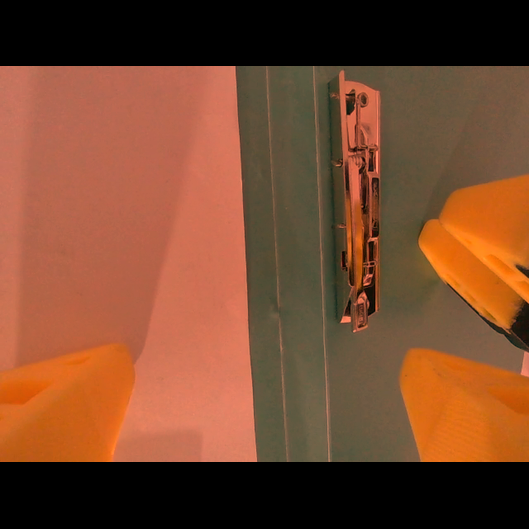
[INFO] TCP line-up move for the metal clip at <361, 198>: right 37 millimeters; up 31 millimeters
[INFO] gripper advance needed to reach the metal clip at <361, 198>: 58 millimeters
